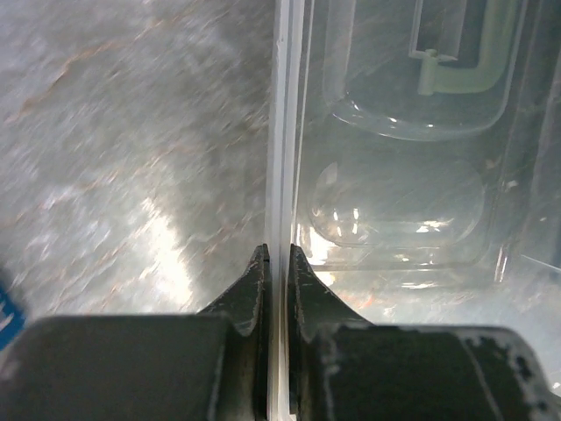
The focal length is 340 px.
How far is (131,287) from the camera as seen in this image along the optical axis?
0.206 meters

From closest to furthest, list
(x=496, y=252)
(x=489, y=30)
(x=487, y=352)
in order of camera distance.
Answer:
(x=487, y=352) → (x=489, y=30) → (x=496, y=252)

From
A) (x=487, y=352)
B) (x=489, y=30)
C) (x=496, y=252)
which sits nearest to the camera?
(x=487, y=352)

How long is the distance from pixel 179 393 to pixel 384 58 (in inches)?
8.61

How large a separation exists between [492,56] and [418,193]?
3.90 inches

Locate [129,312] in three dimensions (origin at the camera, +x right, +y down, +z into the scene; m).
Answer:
(-0.096, 0.062, 0.210)

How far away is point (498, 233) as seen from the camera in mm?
255

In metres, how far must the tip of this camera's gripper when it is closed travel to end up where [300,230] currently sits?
0.079

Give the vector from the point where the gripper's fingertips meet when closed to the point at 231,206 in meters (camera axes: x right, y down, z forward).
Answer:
(-0.031, -0.023, 0.059)

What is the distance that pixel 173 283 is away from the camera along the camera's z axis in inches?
8.32

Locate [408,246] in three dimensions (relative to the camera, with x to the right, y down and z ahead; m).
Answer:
(0.087, 0.025, 0.243)

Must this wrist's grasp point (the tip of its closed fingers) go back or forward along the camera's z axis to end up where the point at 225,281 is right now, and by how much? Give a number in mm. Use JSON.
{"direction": "forward", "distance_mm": 69}

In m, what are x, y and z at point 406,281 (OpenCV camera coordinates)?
(0.087, 0.051, 0.248)

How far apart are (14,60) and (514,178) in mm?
313

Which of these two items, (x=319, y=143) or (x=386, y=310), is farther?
(x=386, y=310)

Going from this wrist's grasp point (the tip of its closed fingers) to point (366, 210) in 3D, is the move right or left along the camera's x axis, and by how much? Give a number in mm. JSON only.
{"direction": "right", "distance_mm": 57}

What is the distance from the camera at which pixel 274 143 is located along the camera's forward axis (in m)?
0.197

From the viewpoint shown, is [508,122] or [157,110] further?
[508,122]

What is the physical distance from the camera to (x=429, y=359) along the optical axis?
1.25 inches

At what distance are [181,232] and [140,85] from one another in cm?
8.5

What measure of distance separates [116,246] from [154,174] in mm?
48

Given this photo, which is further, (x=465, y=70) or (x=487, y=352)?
(x=465, y=70)

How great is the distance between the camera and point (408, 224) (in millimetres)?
240

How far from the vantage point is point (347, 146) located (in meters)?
0.218

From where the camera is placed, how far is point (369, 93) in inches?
8.30

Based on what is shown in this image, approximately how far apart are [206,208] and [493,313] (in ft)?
0.782

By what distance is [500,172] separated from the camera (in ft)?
0.794
